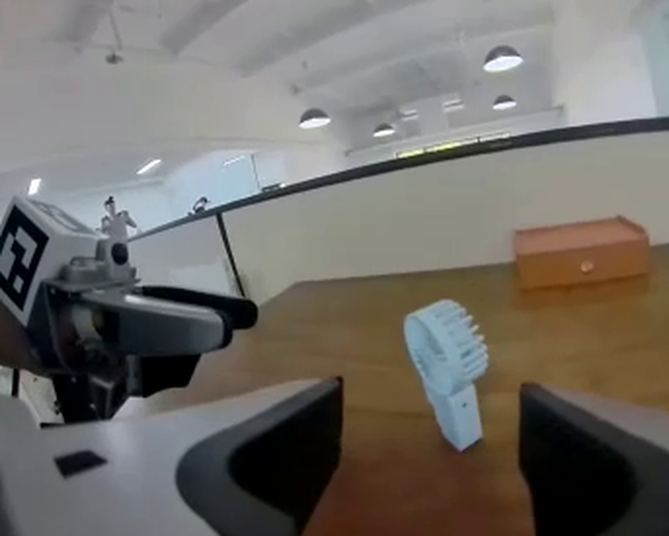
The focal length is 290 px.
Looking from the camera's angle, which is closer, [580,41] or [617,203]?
[617,203]

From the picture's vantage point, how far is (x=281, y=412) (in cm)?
7.7

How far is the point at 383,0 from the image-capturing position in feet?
10.302

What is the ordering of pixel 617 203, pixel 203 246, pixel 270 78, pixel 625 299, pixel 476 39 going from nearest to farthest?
pixel 625 299 → pixel 617 203 → pixel 203 246 → pixel 476 39 → pixel 270 78

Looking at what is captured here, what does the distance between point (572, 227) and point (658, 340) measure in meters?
0.327

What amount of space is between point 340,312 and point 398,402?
1.019 feet

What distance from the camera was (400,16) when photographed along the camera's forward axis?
3.430 metres

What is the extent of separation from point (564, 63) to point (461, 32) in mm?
1880

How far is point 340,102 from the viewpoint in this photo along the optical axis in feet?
19.074

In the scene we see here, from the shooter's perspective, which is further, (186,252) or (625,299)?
(186,252)

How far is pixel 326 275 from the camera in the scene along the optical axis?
868 millimetres

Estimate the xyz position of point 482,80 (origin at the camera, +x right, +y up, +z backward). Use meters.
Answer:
(2.903, 3.976, -4.867)

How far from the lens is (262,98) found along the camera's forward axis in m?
5.162

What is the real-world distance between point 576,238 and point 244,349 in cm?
65.5

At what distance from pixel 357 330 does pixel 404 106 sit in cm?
675.1

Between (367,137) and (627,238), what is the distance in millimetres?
7181

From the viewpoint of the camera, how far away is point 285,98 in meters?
5.492

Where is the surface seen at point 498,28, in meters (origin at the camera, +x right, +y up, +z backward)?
(2.453, 4.026, -3.402)

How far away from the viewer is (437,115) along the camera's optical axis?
5760 millimetres

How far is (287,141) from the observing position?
572.7 centimetres

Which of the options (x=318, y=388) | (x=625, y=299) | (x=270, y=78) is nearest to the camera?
(x=318, y=388)

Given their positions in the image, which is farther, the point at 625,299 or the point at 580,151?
the point at 580,151

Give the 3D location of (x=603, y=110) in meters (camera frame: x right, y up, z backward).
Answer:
(3.552, 2.183, -2.538)
